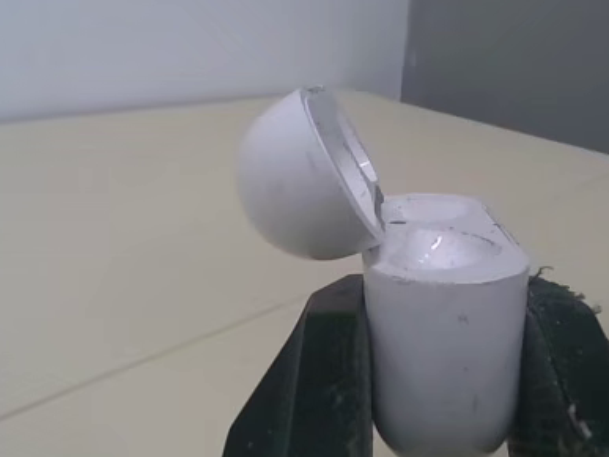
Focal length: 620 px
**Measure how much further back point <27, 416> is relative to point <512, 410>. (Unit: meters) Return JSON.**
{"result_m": 0.156}

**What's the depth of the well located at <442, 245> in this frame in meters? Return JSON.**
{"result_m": 0.074}

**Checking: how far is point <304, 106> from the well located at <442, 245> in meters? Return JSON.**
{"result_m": 0.024}

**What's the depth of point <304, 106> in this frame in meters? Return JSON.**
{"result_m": 0.076}

